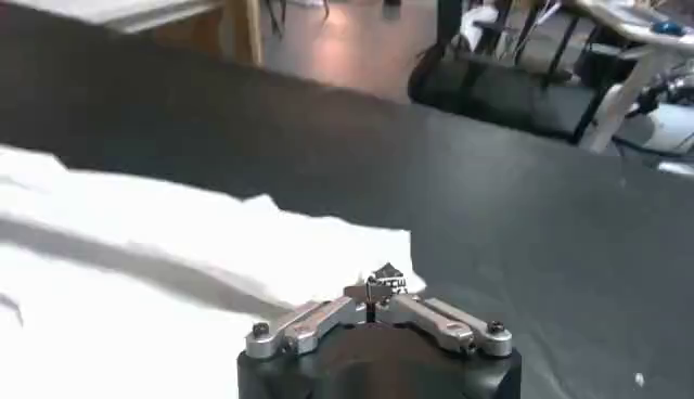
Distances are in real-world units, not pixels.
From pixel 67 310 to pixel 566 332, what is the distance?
1.176 feet

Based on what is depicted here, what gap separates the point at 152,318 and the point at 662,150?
2824 mm

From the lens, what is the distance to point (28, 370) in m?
0.203

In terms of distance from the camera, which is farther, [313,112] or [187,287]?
[313,112]

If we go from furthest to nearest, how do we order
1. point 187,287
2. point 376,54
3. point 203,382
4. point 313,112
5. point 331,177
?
point 376,54, point 313,112, point 331,177, point 187,287, point 203,382

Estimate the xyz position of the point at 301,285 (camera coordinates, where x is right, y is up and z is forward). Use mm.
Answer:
(-35, -59, 257)

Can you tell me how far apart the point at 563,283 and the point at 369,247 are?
17.4 cm

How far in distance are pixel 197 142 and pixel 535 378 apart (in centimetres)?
39.7

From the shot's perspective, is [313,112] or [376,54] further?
[376,54]

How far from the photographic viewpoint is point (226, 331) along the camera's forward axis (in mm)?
236

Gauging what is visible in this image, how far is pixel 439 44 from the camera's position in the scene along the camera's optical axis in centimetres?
141.7

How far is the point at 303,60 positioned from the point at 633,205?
2.964m

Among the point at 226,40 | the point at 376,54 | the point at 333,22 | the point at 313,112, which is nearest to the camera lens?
the point at 313,112

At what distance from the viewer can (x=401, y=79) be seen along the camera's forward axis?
115.06 inches

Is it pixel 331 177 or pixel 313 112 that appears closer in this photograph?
pixel 331 177

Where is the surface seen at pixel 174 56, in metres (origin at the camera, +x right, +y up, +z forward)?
(-0.297, 0.249, 0.592)

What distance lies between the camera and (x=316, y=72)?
2.827 meters

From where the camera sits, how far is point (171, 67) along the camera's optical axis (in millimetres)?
560

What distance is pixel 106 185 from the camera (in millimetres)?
322

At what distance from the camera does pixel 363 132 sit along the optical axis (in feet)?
1.527

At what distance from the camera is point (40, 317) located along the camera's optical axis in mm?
227

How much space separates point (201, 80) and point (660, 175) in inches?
26.15

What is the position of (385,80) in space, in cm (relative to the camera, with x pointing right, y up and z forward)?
(28.8, 99.9, 286.0)
